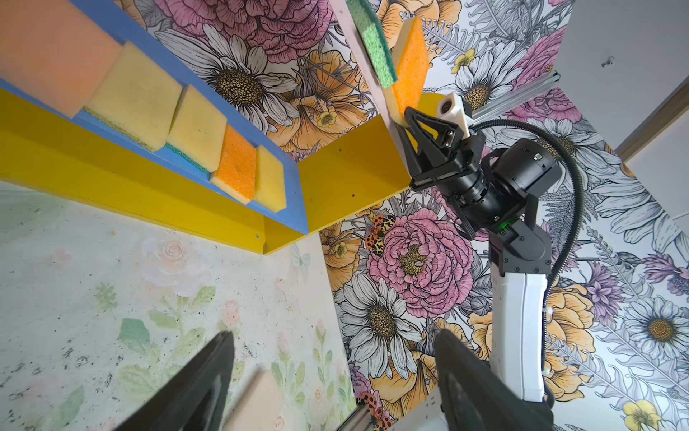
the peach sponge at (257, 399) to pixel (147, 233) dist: 32.3 cm
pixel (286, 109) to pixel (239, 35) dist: 19.9 cm
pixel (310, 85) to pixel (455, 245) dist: 65.1 cm
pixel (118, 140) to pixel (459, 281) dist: 86.8 cm
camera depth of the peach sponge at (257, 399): 42.6 cm
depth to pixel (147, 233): 38.8 cm
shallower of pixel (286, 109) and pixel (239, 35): pixel (239, 35)
